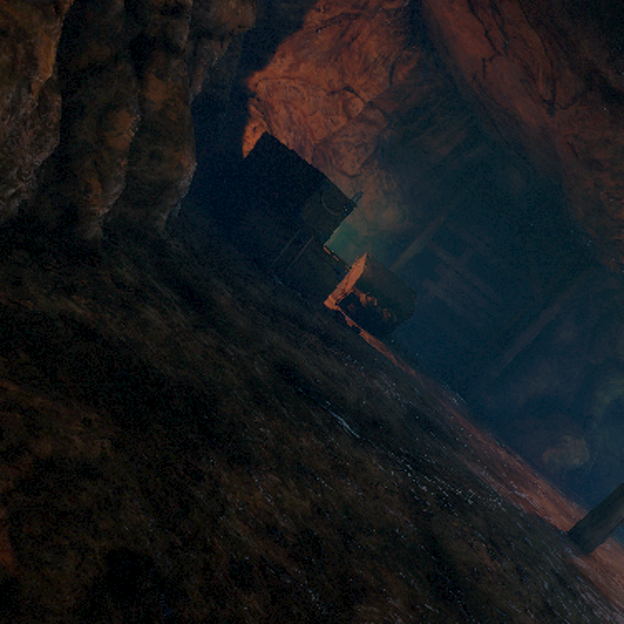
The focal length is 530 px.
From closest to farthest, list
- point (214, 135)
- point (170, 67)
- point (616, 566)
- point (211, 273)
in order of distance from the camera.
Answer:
point (170, 67)
point (211, 273)
point (616, 566)
point (214, 135)

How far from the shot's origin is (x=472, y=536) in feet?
13.0

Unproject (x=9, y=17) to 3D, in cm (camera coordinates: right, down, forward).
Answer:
(-129, -124, 229)

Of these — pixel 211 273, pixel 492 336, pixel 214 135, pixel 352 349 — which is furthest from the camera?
pixel 492 336

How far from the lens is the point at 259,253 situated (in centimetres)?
898

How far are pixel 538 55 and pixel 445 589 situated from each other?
7226mm

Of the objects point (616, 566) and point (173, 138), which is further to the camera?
point (616, 566)

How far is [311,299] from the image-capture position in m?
8.76

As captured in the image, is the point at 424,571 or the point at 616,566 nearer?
the point at 424,571

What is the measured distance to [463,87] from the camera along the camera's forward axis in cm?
1169

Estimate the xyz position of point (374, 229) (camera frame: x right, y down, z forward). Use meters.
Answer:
(1.66, -2.17, 14.41)

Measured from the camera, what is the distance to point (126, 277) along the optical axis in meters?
3.67

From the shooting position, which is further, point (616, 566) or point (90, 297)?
point (616, 566)

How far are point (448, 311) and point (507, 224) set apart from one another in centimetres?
275

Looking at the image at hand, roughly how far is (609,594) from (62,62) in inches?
291

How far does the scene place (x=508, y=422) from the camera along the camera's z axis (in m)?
13.2

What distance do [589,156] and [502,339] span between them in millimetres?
5938

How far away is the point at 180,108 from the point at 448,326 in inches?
403

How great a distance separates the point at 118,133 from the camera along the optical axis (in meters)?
3.85

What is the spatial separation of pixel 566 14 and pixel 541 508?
6.65 m

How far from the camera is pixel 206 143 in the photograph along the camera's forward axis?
32.3 feet

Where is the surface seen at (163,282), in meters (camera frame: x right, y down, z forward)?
(-1.22, -0.23, 4.34)

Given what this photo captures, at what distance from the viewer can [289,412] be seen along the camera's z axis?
3.82 m
